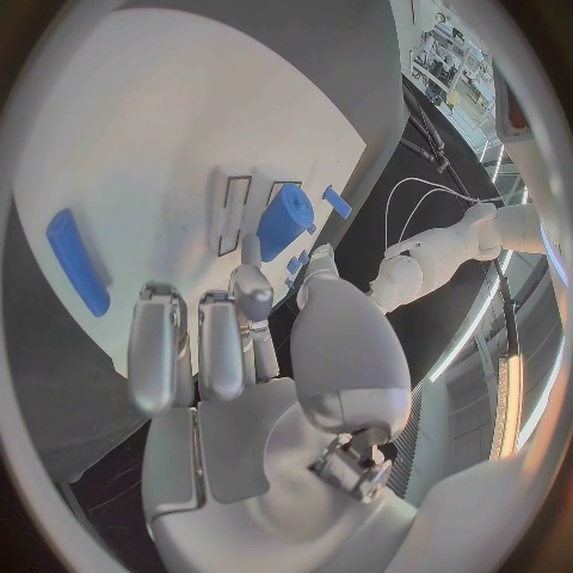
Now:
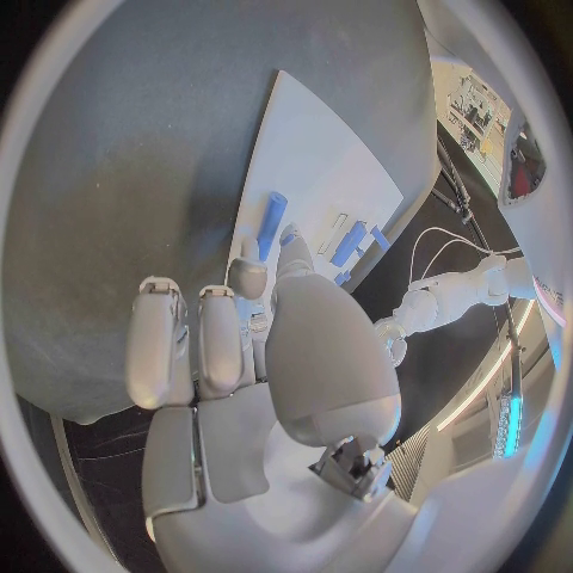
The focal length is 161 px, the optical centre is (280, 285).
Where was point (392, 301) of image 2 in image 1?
[368, 267]
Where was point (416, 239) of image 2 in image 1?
[389, 193]
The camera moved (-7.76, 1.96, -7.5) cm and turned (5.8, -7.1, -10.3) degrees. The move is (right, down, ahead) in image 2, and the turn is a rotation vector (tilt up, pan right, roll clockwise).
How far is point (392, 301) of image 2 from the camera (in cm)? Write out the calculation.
Match in image 1: (368, 267)
Lens distortion: too large to triangulate
Estimated depth ≈ 74.3 cm
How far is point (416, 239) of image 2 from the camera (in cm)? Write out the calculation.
Match in image 1: (389, 193)
Lens distortion: too large to triangulate
Estimated depth ≈ 59.4 cm
